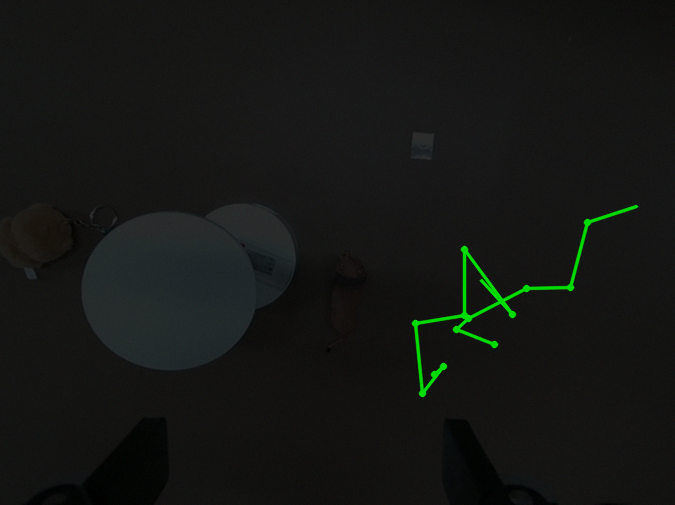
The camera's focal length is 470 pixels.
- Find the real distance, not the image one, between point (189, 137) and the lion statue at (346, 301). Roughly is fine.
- 25 centimeters.
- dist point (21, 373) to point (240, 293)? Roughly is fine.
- 40 centimeters.
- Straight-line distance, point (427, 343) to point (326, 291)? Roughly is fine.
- 13 centimeters.
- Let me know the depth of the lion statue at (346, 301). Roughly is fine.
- 53 centimeters.
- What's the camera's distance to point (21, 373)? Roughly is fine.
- 56 centimeters.
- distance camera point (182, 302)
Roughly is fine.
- 33 centimeters.
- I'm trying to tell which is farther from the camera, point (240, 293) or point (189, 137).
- Point (189, 137).
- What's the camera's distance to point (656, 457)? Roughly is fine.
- 57 centimeters.
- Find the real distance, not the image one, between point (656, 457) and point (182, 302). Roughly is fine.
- 60 centimeters.
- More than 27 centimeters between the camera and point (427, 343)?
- Yes.
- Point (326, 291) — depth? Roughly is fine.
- 54 centimeters.
